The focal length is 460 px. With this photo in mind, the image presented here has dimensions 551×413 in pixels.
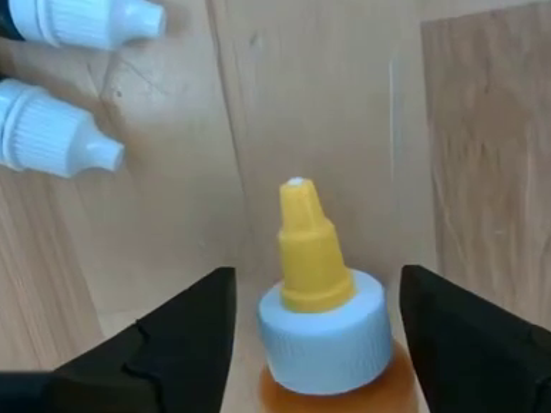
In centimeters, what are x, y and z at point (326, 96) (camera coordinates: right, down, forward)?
(1.1, -2.4, 10.2)

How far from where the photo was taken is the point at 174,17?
9.7 centimetres

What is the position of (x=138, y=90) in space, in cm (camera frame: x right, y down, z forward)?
(-3.0, -2.5, 10.1)

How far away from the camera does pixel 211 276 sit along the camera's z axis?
0.099 metres

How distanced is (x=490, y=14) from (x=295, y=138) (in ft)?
0.159

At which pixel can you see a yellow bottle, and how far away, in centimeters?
(318, 362), 9.0 centimeters

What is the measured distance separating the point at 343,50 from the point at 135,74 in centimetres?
4.5

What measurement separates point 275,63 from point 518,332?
0.069 m

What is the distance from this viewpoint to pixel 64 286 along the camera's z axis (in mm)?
117

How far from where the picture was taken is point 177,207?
0.110m

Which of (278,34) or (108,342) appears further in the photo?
(278,34)

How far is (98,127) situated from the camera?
4.09 inches

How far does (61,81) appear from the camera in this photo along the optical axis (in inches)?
3.97

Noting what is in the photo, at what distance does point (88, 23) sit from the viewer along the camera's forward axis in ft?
0.273

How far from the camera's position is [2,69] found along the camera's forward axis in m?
0.100

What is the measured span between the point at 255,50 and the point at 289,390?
0.235 ft

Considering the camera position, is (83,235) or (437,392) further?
(83,235)
